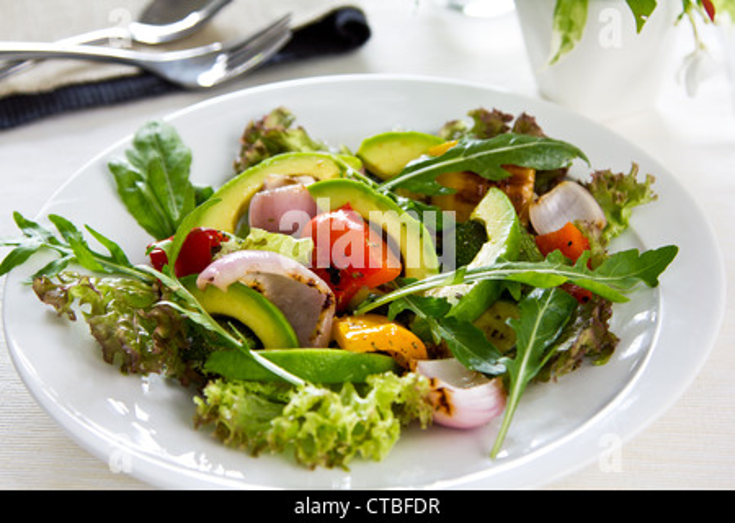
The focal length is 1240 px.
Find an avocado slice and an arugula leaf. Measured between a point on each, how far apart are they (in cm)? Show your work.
Avocado slice: pixel (302, 365), depth ≈ 46.2 cm
Arugula leaf: pixel (554, 275), depth ≈ 47.8 cm
Offset in the image plane ≈ 10.2 cm
Depth offset = 47.8 - 46.2 = 1.6 cm
Distance = √(offset in the image plane² + depth offset²) = √(10.2² + 1.6²) = 10.3 cm
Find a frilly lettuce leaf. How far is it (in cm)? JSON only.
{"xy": [316, 417], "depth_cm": 43.3}
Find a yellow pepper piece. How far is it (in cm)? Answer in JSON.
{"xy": [378, 337], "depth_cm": 47.6}
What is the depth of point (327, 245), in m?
0.506
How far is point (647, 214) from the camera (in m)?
0.538
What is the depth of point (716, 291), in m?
0.488
